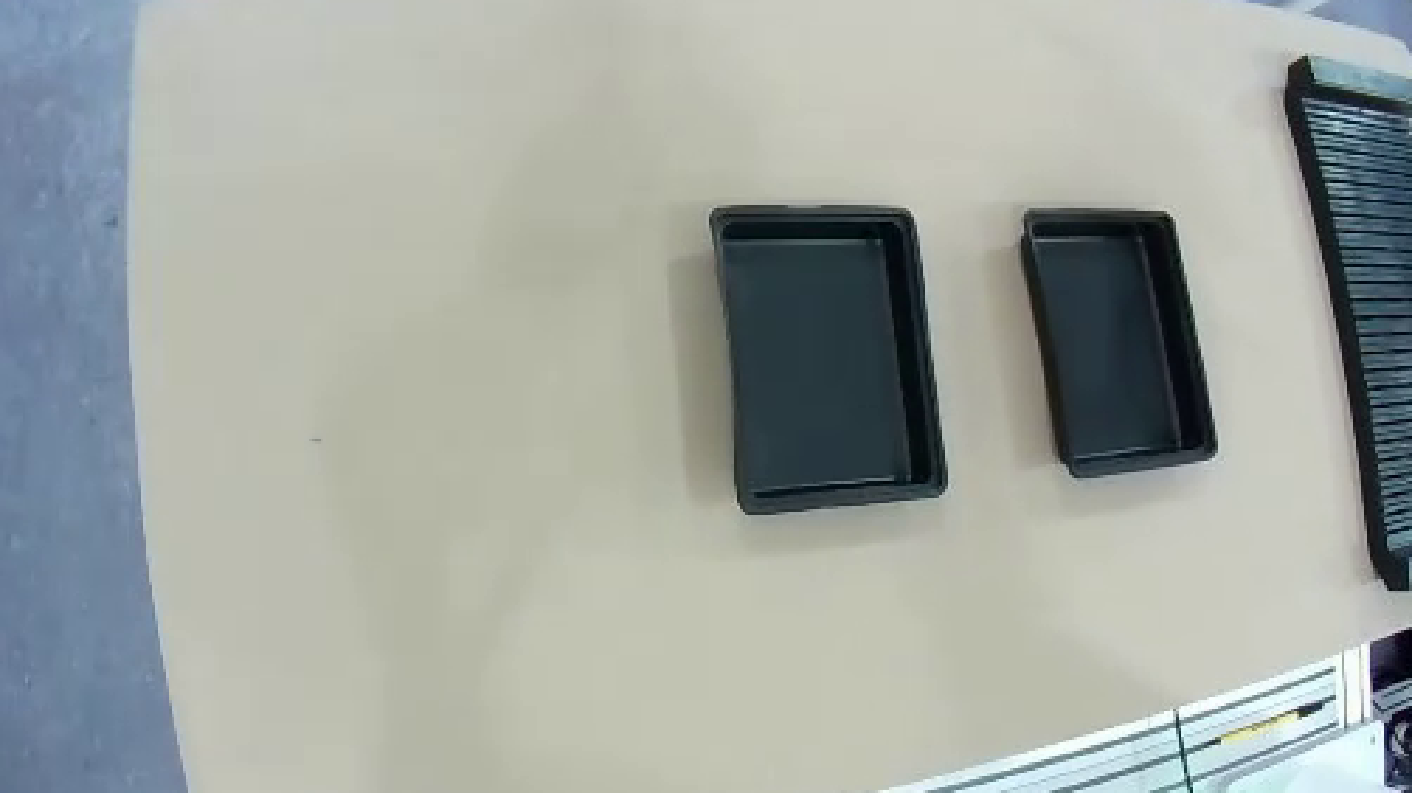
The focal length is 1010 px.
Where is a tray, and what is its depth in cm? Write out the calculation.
Pixel: (836, 414)
Endpoints: (732, 362), (928, 343)
Size in pixels = sqrt((928 - 732)^2 + (362 - 343)^2) = 197 px
Real size ≈ 12.8 cm
Distance = focal length * real size / size in pixels = 1010 * 12.8 / 197 = 65.6 cm
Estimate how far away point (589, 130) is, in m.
0.612
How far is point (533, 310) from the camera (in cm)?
60.2
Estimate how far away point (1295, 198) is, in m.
0.757
